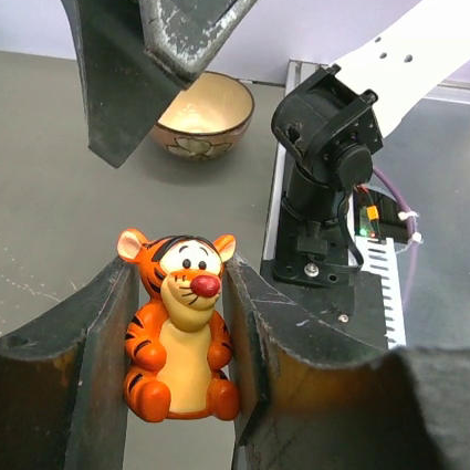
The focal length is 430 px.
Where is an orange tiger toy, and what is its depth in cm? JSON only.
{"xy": [195, 334], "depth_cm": 7.9}
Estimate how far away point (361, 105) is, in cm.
33.6
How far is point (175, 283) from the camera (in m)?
0.110
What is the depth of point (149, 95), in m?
0.160
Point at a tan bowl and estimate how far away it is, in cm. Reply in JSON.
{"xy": [205, 122], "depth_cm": 53.9}
